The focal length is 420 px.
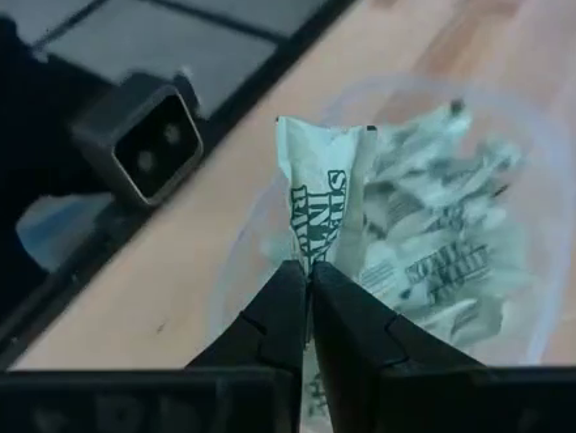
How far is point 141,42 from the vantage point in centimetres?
165.6

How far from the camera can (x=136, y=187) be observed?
0.612ft

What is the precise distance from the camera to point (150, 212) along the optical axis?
0.676 ft

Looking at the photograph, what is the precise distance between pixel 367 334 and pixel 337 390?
1.8 centimetres

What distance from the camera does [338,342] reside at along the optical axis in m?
0.076

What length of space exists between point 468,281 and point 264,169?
0.367 feet

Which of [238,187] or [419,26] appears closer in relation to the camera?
[238,187]

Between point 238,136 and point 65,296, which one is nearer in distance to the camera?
point 65,296

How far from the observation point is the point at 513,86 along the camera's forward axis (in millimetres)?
236

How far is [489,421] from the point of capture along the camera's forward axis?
0.036 meters

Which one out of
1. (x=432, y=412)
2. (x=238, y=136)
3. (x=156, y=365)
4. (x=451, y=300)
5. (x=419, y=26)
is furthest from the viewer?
(x=419, y=26)

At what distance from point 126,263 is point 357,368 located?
0.156 meters

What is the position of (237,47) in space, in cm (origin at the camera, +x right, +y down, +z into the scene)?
(-19.1, -62.9, 157.7)

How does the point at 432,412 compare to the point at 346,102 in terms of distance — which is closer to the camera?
the point at 432,412

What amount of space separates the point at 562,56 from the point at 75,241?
28.4 centimetres

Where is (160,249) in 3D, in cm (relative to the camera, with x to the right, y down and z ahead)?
(-6.1, 1.5, 19.9)

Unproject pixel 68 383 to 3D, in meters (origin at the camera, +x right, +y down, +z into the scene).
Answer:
(-0.018, 0.014, 0.034)

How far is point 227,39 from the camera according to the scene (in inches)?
63.33

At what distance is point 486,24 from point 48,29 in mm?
2010

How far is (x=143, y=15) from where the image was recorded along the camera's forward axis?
1.764 m

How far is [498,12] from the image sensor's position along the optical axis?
274mm

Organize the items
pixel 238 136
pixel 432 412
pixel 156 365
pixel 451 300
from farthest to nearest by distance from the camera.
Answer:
pixel 238 136
pixel 156 365
pixel 451 300
pixel 432 412

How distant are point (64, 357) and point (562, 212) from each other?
225 mm
